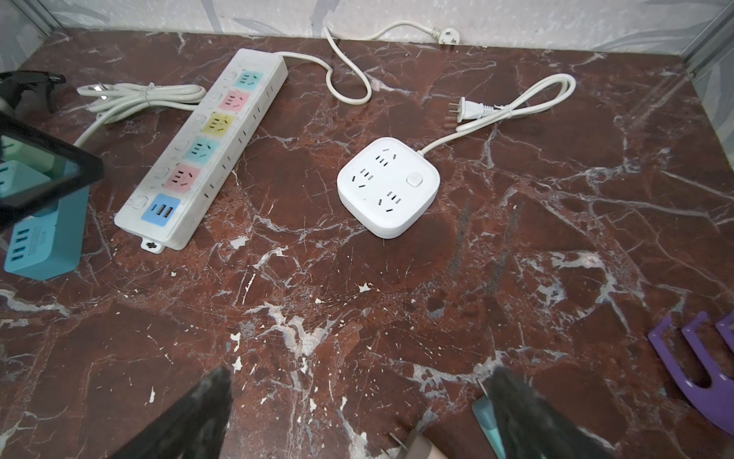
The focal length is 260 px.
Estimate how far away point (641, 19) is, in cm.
38.5
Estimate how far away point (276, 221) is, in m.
0.315
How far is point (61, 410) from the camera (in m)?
0.248
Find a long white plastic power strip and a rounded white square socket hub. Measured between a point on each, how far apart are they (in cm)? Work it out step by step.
Long white plastic power strip: at (161, 214), depth ≈ 29.4 cm
Rounded white square socket hub: at (388, 180), depth ≈ 29.1 cm
Difference across the image ≈ 25.9 cm
Depth difference = 29.4 - 29.1 = 0.3 cm
Distance = √(difference across the image² + depth difference²) = √(25.9² + 0.3²) = 25.9 cm
